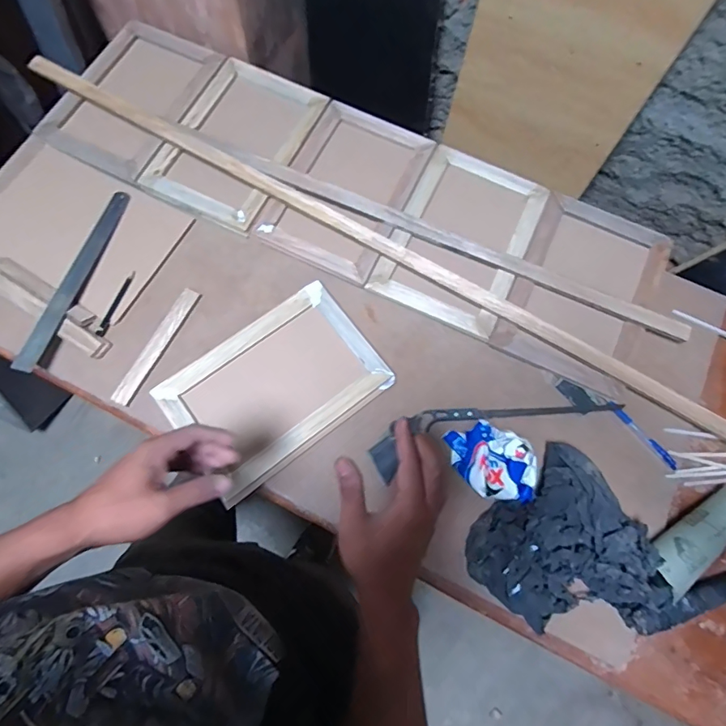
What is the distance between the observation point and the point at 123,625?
0.302 meters

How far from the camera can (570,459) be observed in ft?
2.109

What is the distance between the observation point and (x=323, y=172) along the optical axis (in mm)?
785

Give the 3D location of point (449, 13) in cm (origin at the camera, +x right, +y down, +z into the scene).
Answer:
(16.3, -66.1, 87.2)

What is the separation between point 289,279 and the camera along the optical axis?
2.397 ft

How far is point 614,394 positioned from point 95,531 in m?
0.688

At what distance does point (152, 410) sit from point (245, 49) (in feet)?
2.205

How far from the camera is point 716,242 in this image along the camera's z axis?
3.390 feet

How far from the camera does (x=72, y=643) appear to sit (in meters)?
0.275

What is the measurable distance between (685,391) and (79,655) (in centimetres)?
80.5

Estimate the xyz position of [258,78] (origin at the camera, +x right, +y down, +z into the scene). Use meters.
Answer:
(-0.190, -0.516, 0.836)

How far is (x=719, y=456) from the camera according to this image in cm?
67.7

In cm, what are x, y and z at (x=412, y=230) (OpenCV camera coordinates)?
(8.1, -21.4, 74.5)

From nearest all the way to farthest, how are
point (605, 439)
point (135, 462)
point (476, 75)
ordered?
point (135, 462)
point (605, 439)
point (476, 75)

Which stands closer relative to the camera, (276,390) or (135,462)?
(135,462)

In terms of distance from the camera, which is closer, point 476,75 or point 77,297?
point 77,297

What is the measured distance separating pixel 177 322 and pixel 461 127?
28.85 inches

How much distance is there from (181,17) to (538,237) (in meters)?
0.764

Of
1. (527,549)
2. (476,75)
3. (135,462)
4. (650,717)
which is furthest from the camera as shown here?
(650,717)

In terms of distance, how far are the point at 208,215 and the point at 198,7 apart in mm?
392

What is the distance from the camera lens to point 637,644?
1.990 ft

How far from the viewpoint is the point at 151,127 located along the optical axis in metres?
0.775

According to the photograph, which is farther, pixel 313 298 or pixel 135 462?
pixel 313 298
